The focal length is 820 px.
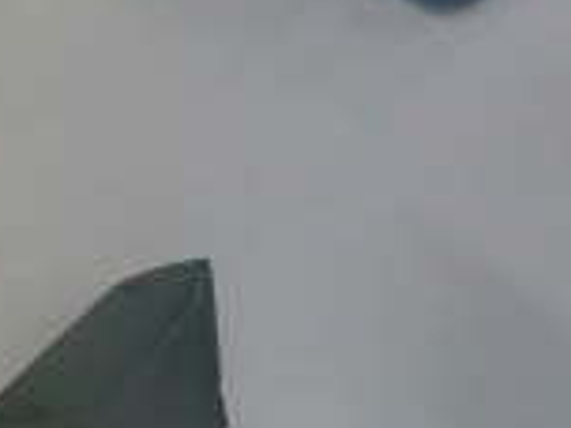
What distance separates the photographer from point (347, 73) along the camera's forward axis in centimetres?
19.1

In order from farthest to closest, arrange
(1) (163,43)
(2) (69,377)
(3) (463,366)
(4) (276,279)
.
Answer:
(1) (163,43) → (4) (276,279) → (3) (463,366) → (2) (69,377)

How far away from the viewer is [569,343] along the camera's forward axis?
140 mm

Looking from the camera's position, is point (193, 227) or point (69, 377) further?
point (193, 227)

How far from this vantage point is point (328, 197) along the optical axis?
174 millimetres

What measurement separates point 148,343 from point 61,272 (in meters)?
0.110

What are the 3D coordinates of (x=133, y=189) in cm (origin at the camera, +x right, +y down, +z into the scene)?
(-3.3, -0.5, 19.2)

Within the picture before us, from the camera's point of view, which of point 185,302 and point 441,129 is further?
point 441,129

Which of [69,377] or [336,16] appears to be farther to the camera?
[336,16]

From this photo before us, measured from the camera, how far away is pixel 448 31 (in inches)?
7.38

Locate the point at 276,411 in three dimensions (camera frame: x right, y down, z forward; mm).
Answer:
(-1, 37, 153)

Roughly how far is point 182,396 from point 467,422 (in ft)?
0.227

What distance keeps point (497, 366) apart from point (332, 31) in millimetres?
94

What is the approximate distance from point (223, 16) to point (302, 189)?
6.0cm

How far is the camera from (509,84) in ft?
0.572

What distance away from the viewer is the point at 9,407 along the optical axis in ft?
0.233

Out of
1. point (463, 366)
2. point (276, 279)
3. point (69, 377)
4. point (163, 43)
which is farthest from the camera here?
point (163, 43)

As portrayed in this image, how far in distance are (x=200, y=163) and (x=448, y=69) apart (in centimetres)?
5.9

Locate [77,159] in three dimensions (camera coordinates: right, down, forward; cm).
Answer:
(-4.7, -1.2, 20.3)

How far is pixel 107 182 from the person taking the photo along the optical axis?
0.196 meters

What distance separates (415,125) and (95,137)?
7.7 cm

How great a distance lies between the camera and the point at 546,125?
16.5cm

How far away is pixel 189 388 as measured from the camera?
90 millimetres
